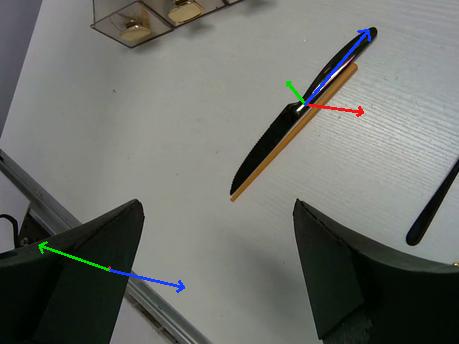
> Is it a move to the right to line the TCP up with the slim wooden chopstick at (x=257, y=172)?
yep
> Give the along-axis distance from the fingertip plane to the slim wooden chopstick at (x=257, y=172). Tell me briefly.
About 0.12 m.
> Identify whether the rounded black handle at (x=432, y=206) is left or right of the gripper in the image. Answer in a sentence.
I'd say right.
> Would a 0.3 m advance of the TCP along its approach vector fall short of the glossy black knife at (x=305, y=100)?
nope
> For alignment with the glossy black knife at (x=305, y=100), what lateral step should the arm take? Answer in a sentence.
My estimate is 0.08 m right.
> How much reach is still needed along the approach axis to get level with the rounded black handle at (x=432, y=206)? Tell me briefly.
0.05 m or so.
